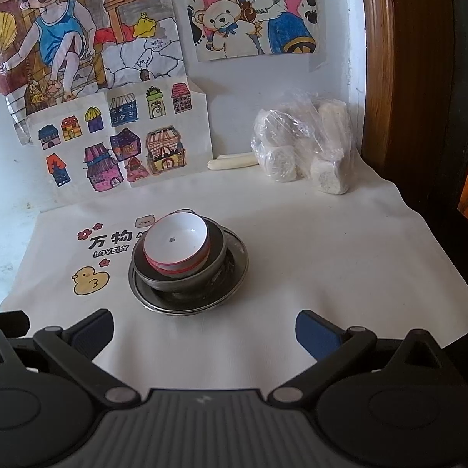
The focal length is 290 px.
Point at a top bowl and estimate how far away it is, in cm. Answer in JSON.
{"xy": [178, 235], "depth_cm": 39.6}
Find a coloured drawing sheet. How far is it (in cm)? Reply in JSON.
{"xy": [135, 135], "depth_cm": 55.9}
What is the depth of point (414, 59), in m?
0.363
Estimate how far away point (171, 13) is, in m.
0.399
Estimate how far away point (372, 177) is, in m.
0.512
